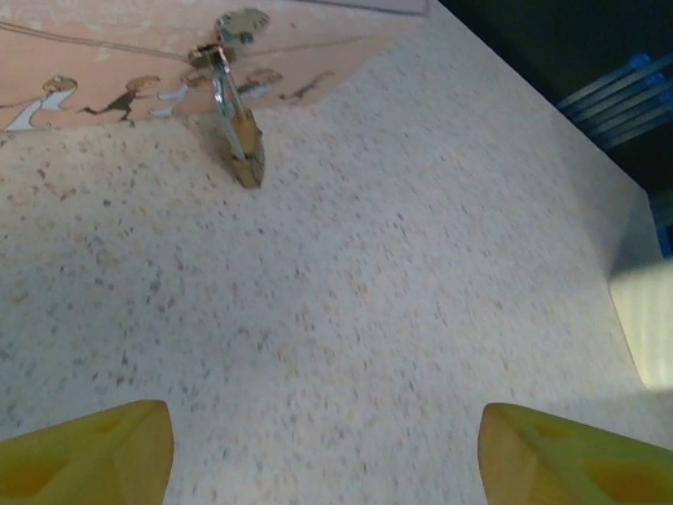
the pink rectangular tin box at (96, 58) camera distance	16.0 cm
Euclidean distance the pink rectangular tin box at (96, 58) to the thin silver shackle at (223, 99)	5.1 cm
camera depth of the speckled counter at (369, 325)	27.9 cm
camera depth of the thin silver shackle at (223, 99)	19.9 cm
